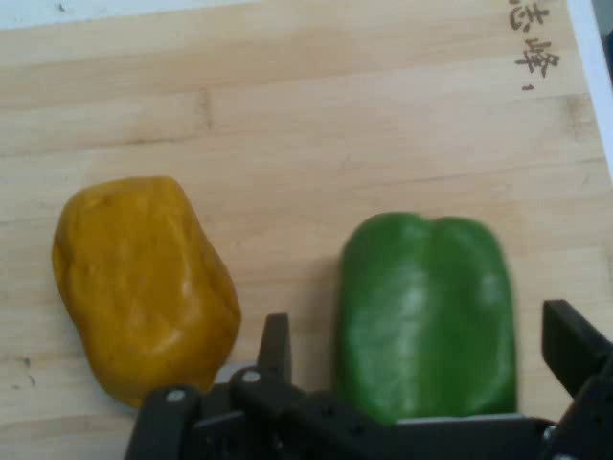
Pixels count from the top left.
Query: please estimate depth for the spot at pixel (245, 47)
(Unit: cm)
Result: 28.3
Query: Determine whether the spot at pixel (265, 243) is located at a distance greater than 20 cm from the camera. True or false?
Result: true
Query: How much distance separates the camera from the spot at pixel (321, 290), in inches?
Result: 9.9
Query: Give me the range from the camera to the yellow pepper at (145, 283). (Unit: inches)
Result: 8.1
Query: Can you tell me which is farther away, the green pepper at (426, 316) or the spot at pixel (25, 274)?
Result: spot at pixel (25, 274)
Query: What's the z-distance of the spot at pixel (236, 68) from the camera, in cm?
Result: 28.0
